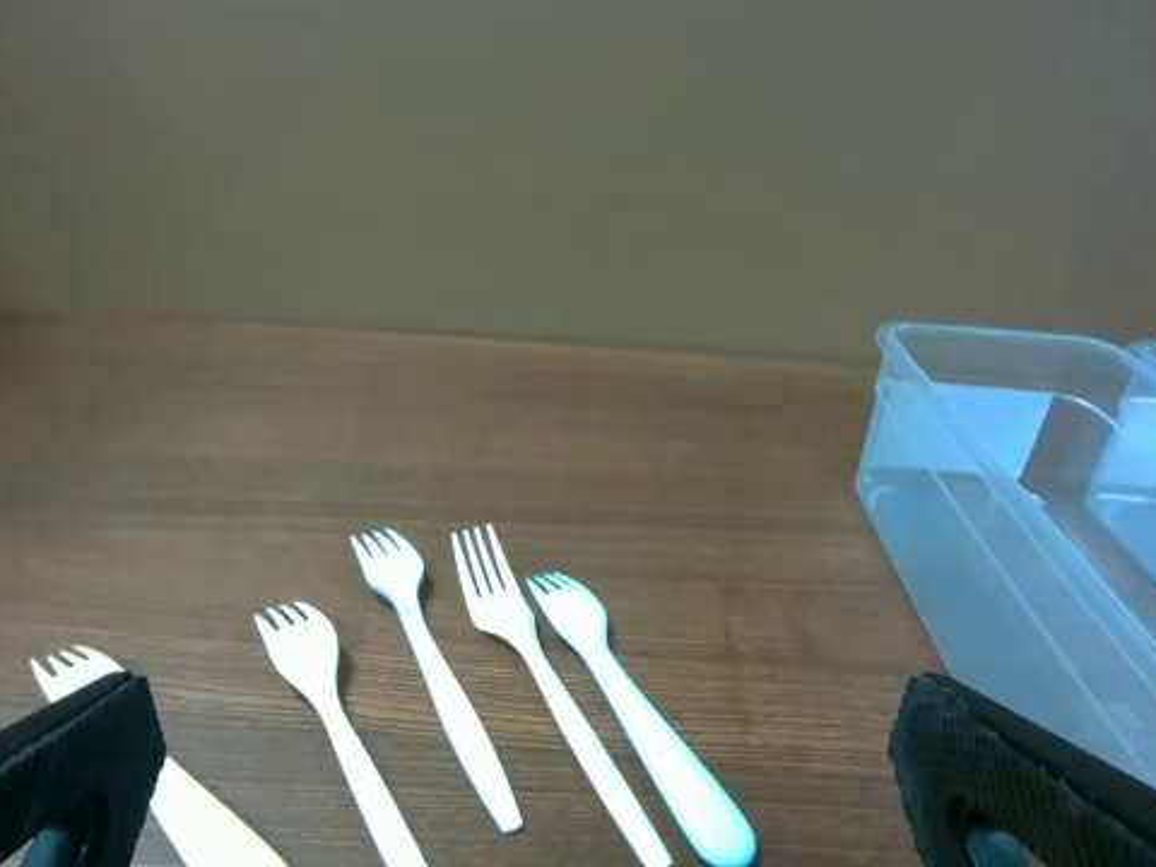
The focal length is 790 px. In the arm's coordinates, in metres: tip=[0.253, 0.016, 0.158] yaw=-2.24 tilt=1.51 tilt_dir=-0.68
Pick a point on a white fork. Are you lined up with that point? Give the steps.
White fork: pixel (497, 605)
Going straight down, the gripper lands: below the picture
Offset right in the picture ≈ -0.006 m
Offset up in the picture ≈ 0.202 m
Picture right, in the arm's axes = (cos(yaw), sin(yaw)) = (cos(-2.24), sin(-2.24)) = (-0.620, -0.784)
Picture up, in the arm's axes = (-sin(yaw), cos(yaw)) = (0.784, -0.620)
Move = offset right * picture right + offset up * picture up = -0.006 * (-0.620, -0.784) + 0.202 * (0.784, -0.620) = (0.162, -0.121) m
Target = tip + move = (0.253, 0.016) + (0.162, -0.121) = (0.415, -0.105) m
Length of the move = sqrt(0.162^2 + (-0.121)^2) = 0.202 m
Lined up (within 0.02 m)? 0.202 >= 0.02, so no
